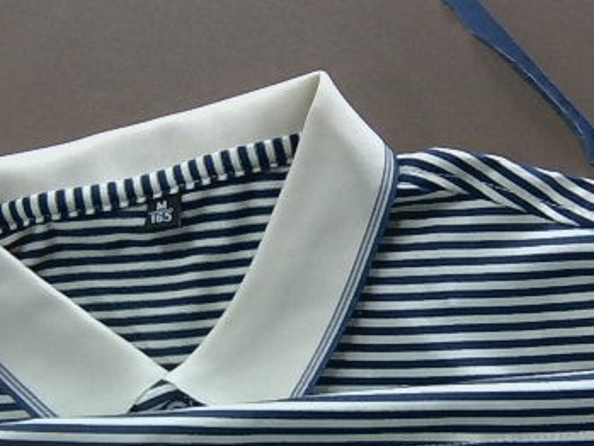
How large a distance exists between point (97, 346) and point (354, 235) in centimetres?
9.4

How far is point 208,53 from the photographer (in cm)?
31.6

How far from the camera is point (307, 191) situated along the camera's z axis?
10.45 inches

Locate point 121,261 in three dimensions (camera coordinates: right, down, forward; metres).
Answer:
(-0.062, 0.014, 0.280)

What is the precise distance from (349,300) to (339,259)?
0.014 meters

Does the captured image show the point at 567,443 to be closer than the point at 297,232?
Yes

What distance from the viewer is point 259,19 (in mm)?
316

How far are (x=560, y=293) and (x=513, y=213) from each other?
3.1 centimetres

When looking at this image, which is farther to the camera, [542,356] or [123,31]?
[123,31]

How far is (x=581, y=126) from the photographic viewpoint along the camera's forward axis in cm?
29.3

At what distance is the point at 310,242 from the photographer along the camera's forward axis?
26.3 cm

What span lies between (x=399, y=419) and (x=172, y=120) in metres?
0.131

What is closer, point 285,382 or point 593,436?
point 593,436

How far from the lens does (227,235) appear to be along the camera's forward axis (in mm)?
276

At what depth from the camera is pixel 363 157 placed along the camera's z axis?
10.39 inches

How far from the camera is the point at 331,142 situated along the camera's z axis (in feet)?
0.871

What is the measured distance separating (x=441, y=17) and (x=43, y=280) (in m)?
0.178

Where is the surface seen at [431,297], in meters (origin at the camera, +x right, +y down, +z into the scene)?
(0.045, 0.025, 0.260)

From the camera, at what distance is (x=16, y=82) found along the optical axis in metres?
0.325

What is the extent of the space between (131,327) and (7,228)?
0.191 feet

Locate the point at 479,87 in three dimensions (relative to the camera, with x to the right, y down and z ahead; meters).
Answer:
(0.069, -0.051, 0.301)

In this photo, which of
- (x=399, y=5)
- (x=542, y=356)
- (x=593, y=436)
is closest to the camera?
(x=593, y=436)

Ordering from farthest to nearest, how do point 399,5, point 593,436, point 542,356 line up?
point 399,5 → point 542,356 → point 593,436
